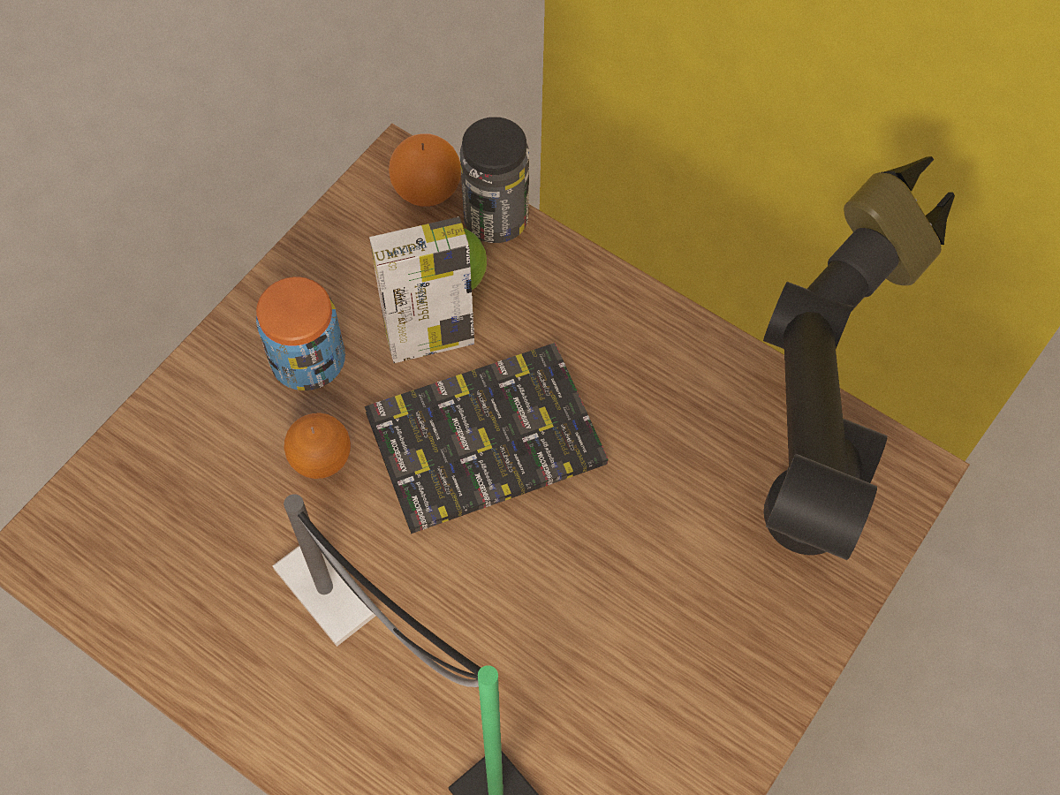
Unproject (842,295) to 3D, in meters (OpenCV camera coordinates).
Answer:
(0.322, -0.105, 1.401)

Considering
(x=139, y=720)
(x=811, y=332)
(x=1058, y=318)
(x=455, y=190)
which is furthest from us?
(x=139, y=720)

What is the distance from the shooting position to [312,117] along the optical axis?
2.75m

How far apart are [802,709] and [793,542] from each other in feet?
0.54

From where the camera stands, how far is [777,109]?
5.619ft

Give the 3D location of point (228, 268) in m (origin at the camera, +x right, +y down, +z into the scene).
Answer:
(-0.574, -0.244, 2.581)

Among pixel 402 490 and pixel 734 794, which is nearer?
pixel 734 794

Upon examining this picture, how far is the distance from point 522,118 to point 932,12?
138.9 cm

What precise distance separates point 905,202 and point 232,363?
0.74m

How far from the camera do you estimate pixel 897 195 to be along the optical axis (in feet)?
4.65

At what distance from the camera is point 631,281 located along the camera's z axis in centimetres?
152.3

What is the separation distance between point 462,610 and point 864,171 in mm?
780

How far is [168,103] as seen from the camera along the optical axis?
2.76m

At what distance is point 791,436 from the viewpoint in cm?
121.4

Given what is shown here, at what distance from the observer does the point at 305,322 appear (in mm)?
1367

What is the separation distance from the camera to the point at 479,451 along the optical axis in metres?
1.41

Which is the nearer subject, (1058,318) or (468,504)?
(468,504)
